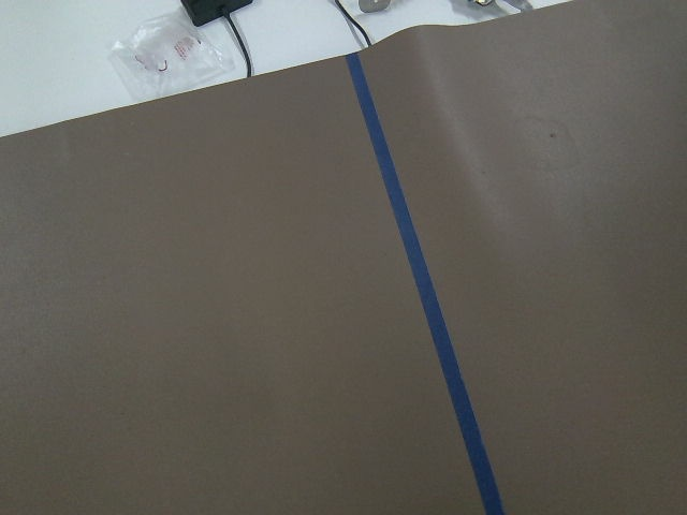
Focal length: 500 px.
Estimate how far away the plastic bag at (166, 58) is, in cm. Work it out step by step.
Physical size ≈ 9.9 cm
Opposite edges: (123, 83), (202, 38)
Apparent size = √((202 − 123)² + (83 − 38)²) = 91 px
Distance from the camera = focal length × physical size / apparent size = 500 × 9.9 / 91 = 54.4 cm
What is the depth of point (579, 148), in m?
0.352
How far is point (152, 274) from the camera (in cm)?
34.3
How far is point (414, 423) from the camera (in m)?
0.295
